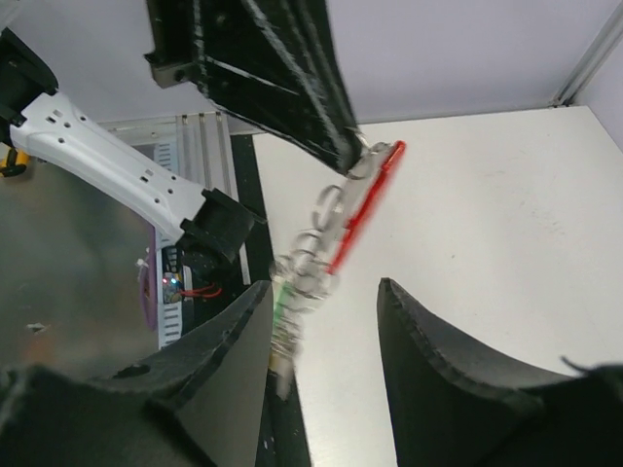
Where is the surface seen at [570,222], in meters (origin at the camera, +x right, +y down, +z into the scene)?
(0.442, -0.019, 0.693)

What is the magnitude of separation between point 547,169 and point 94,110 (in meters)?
0.804

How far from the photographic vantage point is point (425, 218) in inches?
26.76

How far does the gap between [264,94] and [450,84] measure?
72.2cm

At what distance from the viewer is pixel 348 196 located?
0.190 metres

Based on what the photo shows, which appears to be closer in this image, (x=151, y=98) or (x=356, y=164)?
(x=356, y=164)

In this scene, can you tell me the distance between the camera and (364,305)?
0.596 metres

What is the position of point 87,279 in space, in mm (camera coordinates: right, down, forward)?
(-311, 64, 593)

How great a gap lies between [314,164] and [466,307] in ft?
1.110

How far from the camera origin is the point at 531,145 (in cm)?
78.1

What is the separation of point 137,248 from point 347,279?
309 millimetres

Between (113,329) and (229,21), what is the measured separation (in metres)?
0.497

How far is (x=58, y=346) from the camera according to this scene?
54.5cm

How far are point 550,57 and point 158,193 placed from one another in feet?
2.530

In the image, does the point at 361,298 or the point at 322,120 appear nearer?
the point at 322,120

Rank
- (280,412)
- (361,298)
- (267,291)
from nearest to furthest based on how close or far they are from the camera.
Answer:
(267,291), (280,412), (361,298)

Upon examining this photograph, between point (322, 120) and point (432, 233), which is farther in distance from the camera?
point (432, 233)

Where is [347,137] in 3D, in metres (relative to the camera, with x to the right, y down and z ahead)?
(0.015, -0.040, 0.177)

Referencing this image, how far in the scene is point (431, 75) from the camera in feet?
2.556

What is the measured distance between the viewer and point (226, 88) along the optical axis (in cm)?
19.8

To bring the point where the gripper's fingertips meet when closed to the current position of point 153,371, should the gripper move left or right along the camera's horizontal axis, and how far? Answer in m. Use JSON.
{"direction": "left", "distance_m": 0.032}

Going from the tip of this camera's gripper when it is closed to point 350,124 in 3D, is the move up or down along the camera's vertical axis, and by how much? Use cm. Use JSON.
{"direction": "up", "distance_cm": 6.6}

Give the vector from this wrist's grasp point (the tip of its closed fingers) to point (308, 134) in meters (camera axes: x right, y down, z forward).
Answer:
(-0.006, -0.062, 0.034)

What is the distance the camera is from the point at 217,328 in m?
0.098

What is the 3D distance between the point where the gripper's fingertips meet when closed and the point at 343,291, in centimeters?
46.3

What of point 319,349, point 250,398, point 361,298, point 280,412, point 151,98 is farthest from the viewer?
point 151,98

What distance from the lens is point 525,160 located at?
76.2 centimetres
